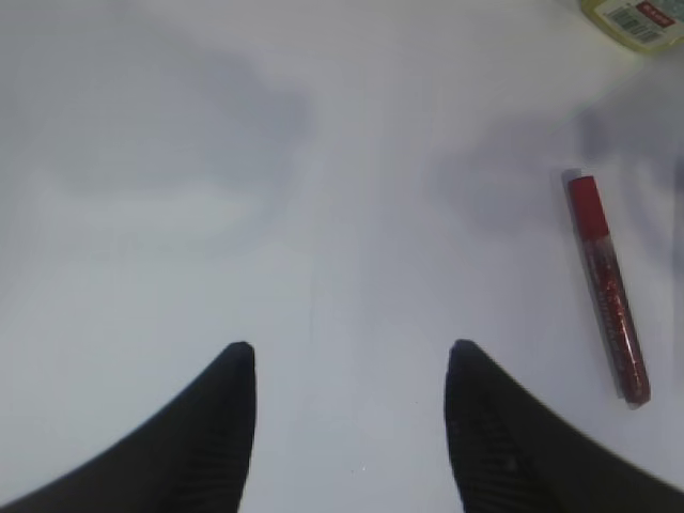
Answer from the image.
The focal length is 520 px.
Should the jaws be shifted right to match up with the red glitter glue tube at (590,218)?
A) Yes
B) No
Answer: A) Yes
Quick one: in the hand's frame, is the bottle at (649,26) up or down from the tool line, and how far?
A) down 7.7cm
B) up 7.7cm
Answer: B) up 7.7cm
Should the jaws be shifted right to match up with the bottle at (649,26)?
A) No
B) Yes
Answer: B) Yes
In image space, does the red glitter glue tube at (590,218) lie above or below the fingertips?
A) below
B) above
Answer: B) above
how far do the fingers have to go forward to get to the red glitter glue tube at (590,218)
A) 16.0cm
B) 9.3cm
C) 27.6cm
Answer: A) 16.0cm
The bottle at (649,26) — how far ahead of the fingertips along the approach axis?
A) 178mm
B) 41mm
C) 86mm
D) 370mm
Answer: A) 178mm
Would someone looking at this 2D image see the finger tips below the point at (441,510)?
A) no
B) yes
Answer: A) no
